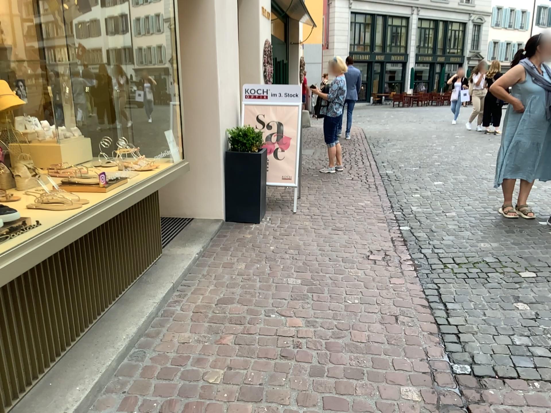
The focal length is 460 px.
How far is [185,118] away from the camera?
14.1 ft

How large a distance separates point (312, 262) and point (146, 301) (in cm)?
135

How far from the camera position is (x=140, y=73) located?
4.27 m

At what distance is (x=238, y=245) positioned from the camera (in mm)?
3926

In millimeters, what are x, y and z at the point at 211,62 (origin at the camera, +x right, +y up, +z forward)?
(-535, 1288, 4070)

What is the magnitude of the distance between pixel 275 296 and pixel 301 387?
918 millimetres

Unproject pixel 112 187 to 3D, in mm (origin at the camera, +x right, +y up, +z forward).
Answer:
(-832, 102, 2387)

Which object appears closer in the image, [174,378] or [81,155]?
[174,378]

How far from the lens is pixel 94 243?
8.16ft

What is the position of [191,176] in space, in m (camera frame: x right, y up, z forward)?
(-0.77, 0.29, 4.41)

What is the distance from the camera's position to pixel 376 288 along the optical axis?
315 centimetres

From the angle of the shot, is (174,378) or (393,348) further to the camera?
(393,348)

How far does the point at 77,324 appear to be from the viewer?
2.36 meters

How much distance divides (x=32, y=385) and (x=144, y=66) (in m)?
3.06

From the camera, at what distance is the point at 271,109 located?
4930 mm

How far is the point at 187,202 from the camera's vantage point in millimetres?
4480

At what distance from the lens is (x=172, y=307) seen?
2.86 metres

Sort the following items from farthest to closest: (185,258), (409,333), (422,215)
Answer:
(422,215)
(185,258)
(409,333)

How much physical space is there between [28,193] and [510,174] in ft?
13.5

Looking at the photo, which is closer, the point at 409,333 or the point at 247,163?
the point at 409,333

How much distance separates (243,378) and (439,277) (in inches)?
70.2

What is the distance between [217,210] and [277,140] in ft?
3.52

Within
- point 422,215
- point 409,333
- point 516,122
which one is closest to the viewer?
point 409,333
